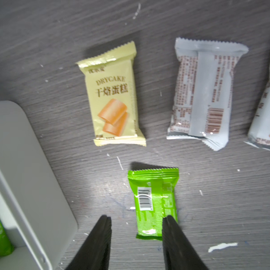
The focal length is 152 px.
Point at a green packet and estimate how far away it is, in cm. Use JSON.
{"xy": [153, 201], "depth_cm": 16.1}
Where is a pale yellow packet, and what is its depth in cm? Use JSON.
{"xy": [113, 96], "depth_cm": 14.0}
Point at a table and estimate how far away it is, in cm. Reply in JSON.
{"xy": [258, 210], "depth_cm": 16.1}
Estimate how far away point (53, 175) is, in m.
0.190
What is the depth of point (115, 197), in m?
0.187
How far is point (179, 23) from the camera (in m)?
0.130
